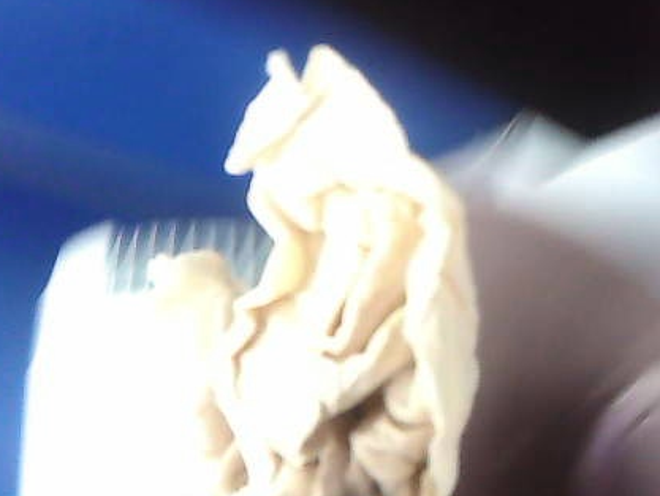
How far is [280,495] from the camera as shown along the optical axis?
0.094 m

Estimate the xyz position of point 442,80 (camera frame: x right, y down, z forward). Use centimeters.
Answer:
(7.1, -10.7, 44.9)

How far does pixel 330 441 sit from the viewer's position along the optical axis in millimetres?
98

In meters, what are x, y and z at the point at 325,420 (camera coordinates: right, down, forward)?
(-0.001, 0.023, 0.096)

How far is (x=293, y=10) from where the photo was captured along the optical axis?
0.401m

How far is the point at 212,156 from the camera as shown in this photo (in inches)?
20.63

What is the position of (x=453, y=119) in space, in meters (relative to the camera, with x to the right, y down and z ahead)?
(0.085, -0.088, 0.485)

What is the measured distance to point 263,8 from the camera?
0.401 m

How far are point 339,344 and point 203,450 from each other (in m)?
0.026

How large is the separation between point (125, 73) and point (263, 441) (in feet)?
1.276

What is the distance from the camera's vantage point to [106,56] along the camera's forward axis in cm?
43.0

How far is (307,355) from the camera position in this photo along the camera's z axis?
3.62 inches

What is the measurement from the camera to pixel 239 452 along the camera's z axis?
101 millimetres

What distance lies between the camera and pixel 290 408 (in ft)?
0.307
